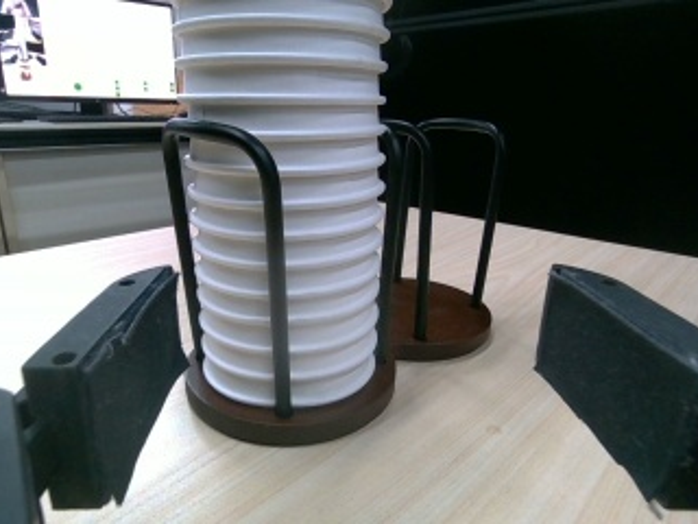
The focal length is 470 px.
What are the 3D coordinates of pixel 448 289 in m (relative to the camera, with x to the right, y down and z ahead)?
(0.070, 0.020, 0.347)

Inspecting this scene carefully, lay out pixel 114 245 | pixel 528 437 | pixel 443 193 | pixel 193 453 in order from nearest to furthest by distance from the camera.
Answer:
pixel 193 453, pixel 528 437, pixel 114 245, pixel 443 193

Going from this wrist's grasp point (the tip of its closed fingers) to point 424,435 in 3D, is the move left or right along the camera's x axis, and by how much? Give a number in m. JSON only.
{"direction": "right", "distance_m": 0.031}

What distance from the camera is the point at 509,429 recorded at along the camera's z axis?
8.48 inches

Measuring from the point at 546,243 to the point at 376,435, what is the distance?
373 mm

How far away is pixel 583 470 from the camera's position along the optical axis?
0.194 metres

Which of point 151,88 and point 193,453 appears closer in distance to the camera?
point 193,453

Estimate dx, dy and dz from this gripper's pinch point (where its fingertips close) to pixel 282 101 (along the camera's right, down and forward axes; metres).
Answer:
(-0.024, -0.061, 0.047)

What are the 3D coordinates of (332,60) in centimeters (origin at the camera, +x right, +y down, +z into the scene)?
(-0.6, -6.9, 16.1)

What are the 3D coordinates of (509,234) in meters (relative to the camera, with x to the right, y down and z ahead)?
(0.177, -0.030, 0.540)

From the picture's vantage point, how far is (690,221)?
3.024 ft

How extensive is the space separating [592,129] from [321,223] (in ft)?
3.318

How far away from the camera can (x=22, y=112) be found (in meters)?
1.452

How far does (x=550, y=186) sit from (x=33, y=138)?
1.252 meters

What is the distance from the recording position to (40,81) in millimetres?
1441

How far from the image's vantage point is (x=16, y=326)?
0.927 feet

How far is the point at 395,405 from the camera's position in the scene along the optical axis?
0.228m

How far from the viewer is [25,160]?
1.218m

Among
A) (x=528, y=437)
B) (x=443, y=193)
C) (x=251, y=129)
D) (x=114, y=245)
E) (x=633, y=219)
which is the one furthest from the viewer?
(x=443, y=193)

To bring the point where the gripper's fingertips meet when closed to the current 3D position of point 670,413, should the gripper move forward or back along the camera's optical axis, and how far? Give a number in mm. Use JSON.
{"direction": "back", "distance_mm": 37}

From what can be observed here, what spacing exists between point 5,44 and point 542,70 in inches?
60.35

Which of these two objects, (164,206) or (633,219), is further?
(164,206)

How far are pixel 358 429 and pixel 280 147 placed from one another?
0.409ft

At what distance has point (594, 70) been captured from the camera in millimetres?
995

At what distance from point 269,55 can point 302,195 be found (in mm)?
49

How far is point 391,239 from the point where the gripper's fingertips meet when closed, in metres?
0.114

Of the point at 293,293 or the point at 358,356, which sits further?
the point at 358,356
